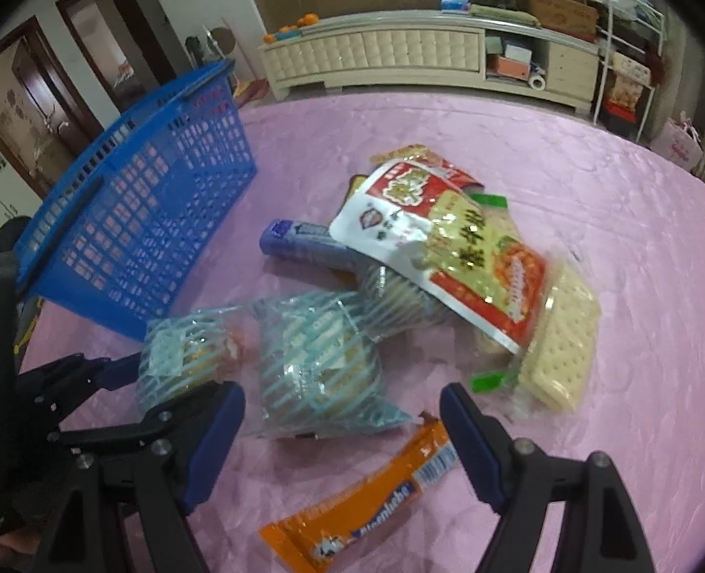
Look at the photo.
Q1. Distance, the spot at (402, 309) to the spot at (520, 226) (inches)?
A1. 5.5

Q2. For the orange snack bar @ (365, 511) and the spot at (367, 173), whose distance to the camera is larger?
A2. spot at (367, 173)

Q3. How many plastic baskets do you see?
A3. Just one

Q4. distance from camera to the spot at (326, 522) (inches)?
A4. 4.3

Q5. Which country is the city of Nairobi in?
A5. Nairobi is in Kenya.

Q6. i need the depth for the spot at (114, 212)
Use inches.
A6. 5.4

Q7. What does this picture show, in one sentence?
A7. It shows an assortment of wrapped snacks on a pink surface beside a basket, seen from between the dark jaws of a gripper.

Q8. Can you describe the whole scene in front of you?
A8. Several packaged snacks are piled on a pink surface, with a blue plastic basket to the left. Black gripper parts reach in from the lower edges of the view. In the background there is a long, low cream cabinet, a white shelf rack and a doorway.

